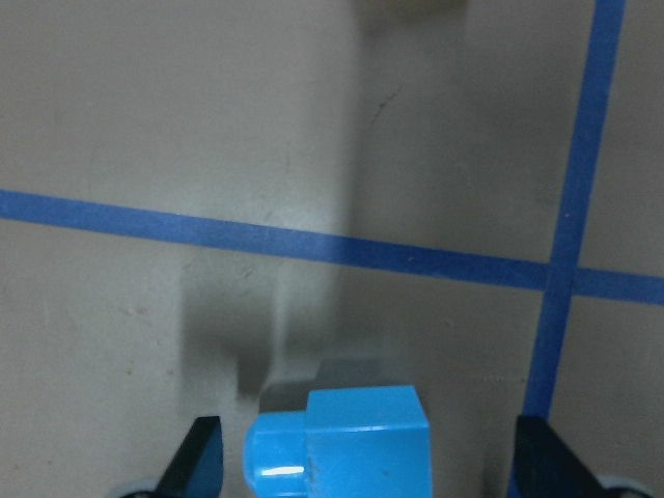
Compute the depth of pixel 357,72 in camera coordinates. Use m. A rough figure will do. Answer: 0.16m.
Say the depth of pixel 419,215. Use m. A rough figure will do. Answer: 0.16m.
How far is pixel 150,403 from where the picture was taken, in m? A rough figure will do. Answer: 0.17m.
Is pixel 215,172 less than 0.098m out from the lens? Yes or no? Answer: No.
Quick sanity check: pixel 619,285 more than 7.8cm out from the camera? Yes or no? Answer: Yes.
